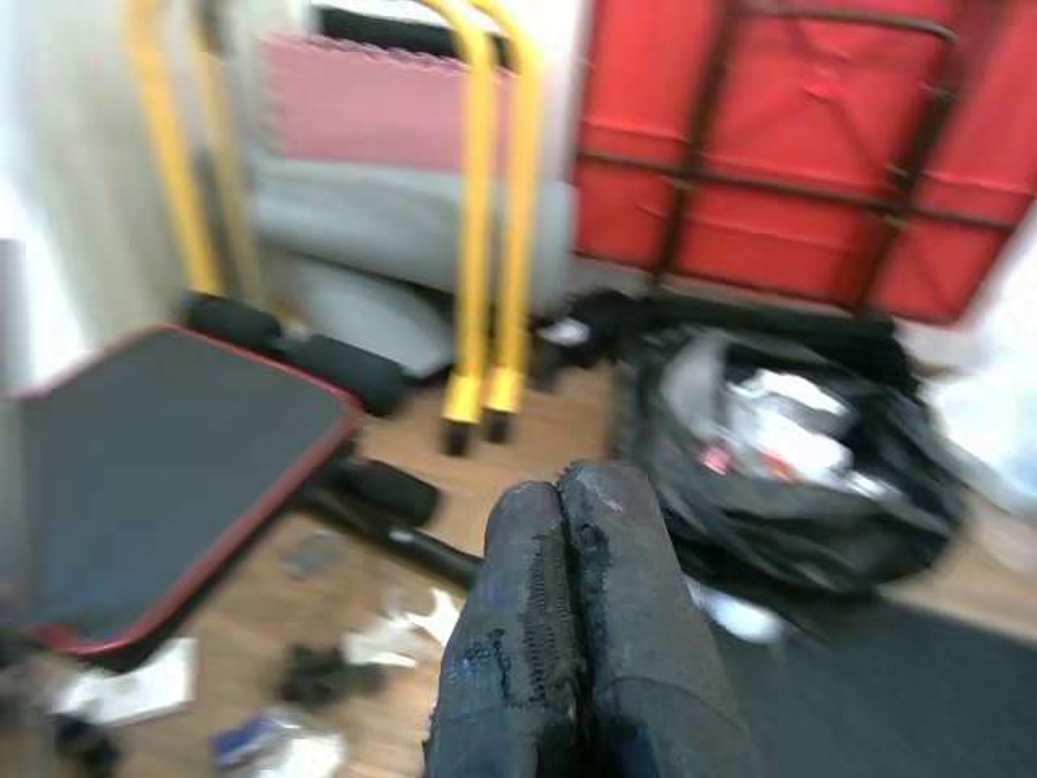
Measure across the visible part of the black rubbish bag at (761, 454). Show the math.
Actual size ≈ 46.7 cm
Endpoints: (610, 439), (954, 475)
Size in pixels = sqrt((954 - 610)^2 + (475 - 439)^2) = 346 px
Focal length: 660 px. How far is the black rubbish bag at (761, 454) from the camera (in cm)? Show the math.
Distance = focal length * actual size / size in pixels = 660 * 46.7 / 346 = 89.1 cm
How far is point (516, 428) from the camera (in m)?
1.203
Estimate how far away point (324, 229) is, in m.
1.071
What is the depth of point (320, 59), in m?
1.199
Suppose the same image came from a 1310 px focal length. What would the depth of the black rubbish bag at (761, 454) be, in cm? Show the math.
Distance = focal length * actual size / size in pixels = 1310 * 46.7 / 346 = 176.8 cm
